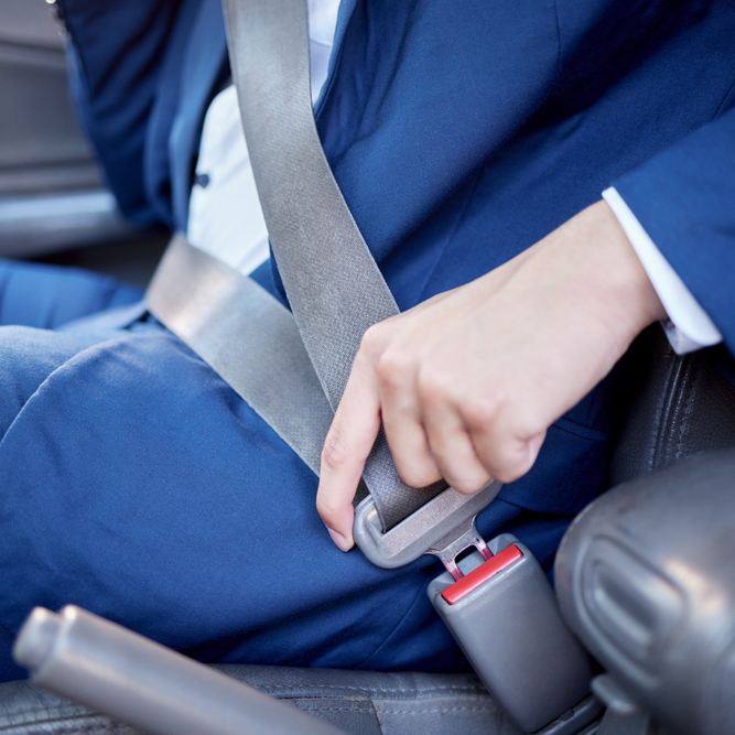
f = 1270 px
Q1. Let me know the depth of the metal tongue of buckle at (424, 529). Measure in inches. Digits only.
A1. 27.3

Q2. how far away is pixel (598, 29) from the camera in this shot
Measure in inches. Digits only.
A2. 27.5

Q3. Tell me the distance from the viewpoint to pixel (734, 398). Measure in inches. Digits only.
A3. 27.0

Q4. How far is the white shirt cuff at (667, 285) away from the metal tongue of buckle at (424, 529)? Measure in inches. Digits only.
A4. 7.5

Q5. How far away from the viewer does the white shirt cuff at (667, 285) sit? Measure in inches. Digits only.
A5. 23.7

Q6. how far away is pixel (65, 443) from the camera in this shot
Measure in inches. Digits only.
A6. 27.7

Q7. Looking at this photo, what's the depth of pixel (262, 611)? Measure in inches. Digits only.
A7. 27.7

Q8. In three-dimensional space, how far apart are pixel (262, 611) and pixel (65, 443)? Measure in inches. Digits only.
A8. 5.7

